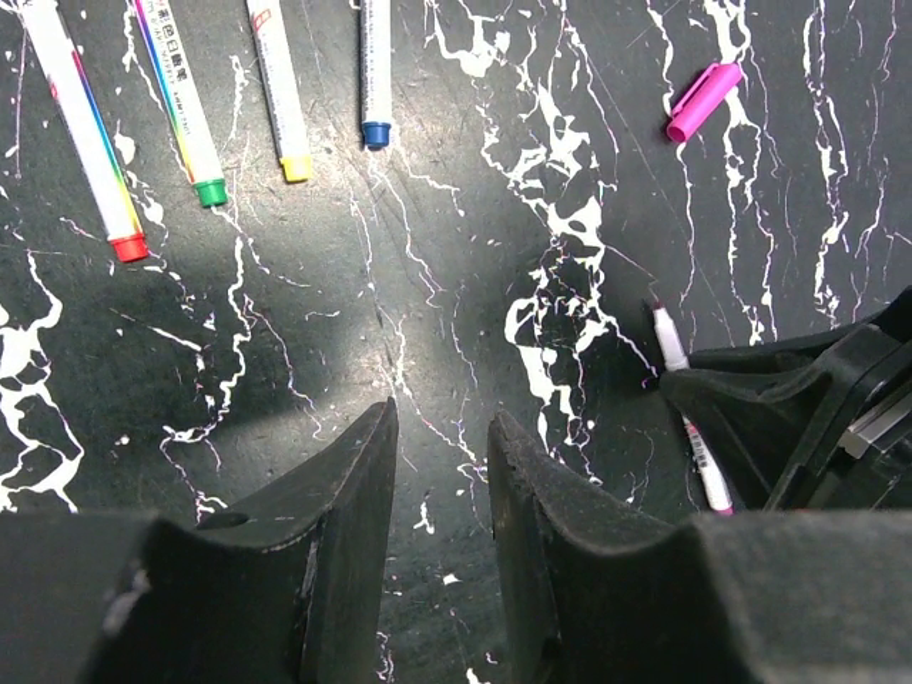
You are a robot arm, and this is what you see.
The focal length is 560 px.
Along the gripper's pointing direction, would the blue cap at x=375, y=131 lie beyond a 20 centimeters advance? Write 1 for yes and 0 for no.
0

Where's the magenta cap at x=710, y=89 relative to the claw, left or right?
right

What direction, left or right, puts the gripper in line with the white pen at x=673, y=352?
right

What lateral offset do the fingertips have to make up to be aligned with the blue cap at x=375, y=131? (in cm) Leave out the unit. Count right as positive.
-2.5

how far in front of the tool tip is the magenta cap at x=710, y=89, along the approach
(in cm) Leave out the unit.
16.8

how far forward along the gripper's axis is the white pen at x=673, y=352 relative to the finger tips
(in cm) Leave out the unit.
9.2

